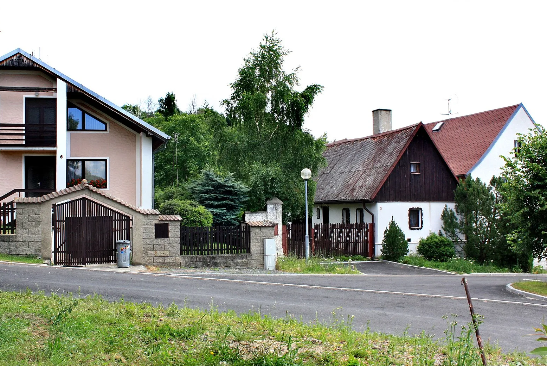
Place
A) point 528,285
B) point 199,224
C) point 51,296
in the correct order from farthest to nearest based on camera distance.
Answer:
point 199,224 > point 528,285 > point 51,296

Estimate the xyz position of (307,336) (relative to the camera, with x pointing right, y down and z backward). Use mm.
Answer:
(448, 2079, -6920)

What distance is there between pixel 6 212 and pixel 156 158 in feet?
93.7

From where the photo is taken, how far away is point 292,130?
28794 mm

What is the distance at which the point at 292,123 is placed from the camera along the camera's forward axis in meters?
28.9

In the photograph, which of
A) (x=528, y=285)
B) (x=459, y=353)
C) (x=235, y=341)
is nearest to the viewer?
(x=459, y=353)

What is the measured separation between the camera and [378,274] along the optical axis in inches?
846

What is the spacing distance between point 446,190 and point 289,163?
10048mm

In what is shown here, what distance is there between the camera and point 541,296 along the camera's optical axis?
15.6 metres

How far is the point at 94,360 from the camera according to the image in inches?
201

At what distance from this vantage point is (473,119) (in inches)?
1441

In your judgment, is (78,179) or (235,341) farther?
(78,179)

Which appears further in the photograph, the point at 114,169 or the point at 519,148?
the point at 114,169

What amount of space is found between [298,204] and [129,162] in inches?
377

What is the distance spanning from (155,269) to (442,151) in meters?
26.0

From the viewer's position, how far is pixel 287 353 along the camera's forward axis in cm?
570

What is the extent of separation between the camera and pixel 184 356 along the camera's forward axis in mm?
5524

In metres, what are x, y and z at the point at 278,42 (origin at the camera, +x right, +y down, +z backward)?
(0.25, -8.05, -29.27)

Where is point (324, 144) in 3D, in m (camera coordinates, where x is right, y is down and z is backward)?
(2.92, -2.25, -29.78)

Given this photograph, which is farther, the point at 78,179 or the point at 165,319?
the point at 78,179

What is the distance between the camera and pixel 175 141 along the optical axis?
1677 inches

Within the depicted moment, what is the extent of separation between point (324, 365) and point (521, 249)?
16.4m

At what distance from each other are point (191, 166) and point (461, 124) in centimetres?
2146
